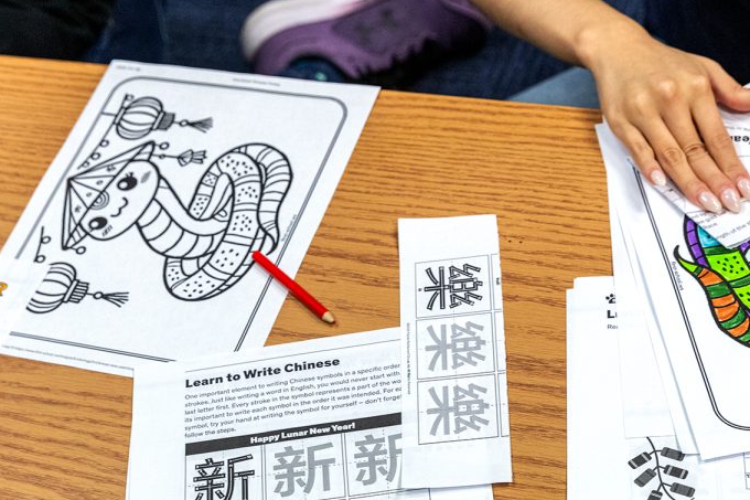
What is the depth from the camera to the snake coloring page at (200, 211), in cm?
71.3
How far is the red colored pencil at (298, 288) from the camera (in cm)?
65.2
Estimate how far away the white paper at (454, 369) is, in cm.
61.2
